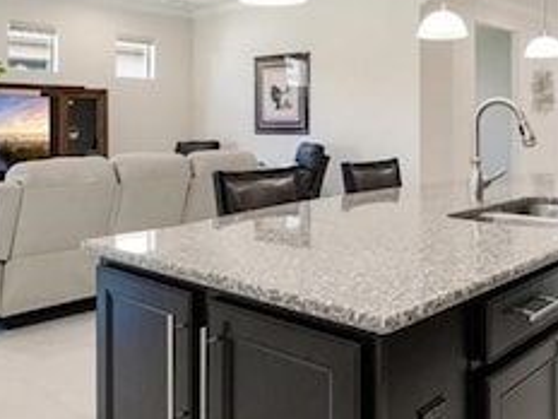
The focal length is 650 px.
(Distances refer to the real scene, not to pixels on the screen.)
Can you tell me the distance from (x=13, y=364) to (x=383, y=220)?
238cm

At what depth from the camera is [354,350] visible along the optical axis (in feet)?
3.91

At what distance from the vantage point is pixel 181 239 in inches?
72.0

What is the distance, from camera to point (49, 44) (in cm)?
773

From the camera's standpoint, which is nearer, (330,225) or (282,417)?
(282,417)

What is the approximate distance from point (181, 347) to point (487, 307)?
694 mm

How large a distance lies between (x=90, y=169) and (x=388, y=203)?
2.28 m

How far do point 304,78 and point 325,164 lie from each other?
3.90 feet

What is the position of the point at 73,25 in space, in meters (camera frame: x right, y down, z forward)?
(-2.45, -2.27, 7.83)

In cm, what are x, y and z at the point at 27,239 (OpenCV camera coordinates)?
(-147, 15, 404)

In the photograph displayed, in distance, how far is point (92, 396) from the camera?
3.18 m

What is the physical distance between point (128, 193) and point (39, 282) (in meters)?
0.75

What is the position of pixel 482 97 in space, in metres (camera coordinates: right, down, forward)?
(2.79, -1.55, 8.44)

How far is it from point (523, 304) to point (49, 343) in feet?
10.4

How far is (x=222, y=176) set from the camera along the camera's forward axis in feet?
10.1

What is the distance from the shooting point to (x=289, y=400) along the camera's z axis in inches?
52.4

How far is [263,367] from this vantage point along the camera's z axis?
1.38 m

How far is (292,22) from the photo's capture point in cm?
759

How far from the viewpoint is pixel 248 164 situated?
16.9ft
